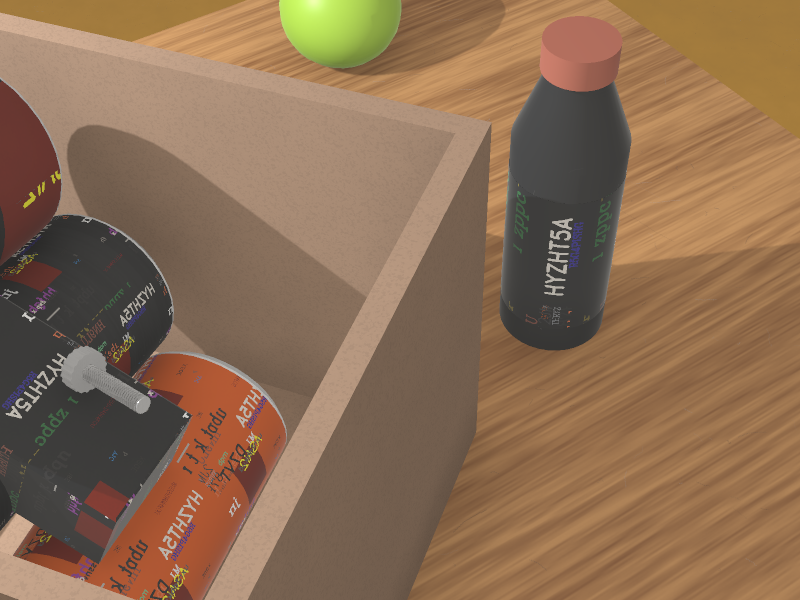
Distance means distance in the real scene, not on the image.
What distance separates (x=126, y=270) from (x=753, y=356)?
282 millimetres

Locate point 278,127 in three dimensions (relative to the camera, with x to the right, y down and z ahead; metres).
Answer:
(-0.042, -0.060, 0.406)

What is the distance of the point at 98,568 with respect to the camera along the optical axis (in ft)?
1.280

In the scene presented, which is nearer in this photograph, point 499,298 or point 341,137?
point 341,137

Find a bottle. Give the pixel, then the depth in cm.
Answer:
(565, 188), 46.5 cm

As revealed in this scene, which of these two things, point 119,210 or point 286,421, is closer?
point 119,210

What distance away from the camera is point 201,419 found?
432mm

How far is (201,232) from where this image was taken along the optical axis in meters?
0.463

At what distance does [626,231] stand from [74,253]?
28.3 centimetres

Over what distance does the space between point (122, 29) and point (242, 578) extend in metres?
1.825

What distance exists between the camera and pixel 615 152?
461mm

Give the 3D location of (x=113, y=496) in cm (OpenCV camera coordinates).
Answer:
(-8.9, 6.1, 36.5)

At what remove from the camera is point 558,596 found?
0.454 m

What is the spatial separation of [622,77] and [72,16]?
1531 mm

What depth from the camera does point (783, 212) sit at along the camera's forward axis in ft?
1.957

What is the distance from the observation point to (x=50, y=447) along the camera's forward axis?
36.7cm

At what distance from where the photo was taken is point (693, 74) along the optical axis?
2.215 ft

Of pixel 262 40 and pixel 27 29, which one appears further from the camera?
pixel 262 40
